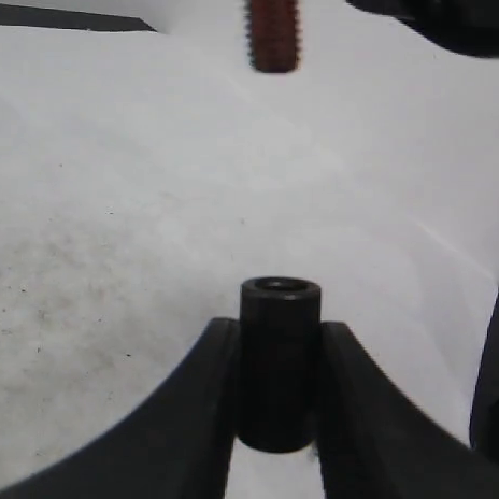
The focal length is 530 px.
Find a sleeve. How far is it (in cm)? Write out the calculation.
Position in the image: (280, 374)
Edge pixels: (279, 452), (280, 277)
Span in the image = √((280 - 279)² + (452 - 277)²) = 175 px
True span ≈ 3.5 cm
Depth = focal length × true span / span in the image = 530 × 3.5 / 175 = 10.6 cm
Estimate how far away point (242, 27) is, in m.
0.766
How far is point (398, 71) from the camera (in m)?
0.682
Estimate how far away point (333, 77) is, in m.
0.725
